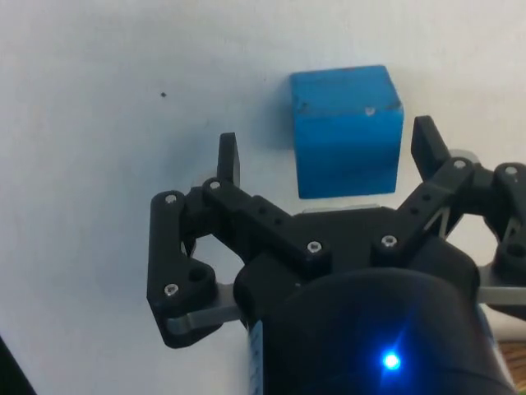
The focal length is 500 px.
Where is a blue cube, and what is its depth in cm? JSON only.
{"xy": [348, 110], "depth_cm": 23.2}
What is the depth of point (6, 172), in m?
0.31
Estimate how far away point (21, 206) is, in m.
0.33
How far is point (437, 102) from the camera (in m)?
0.28
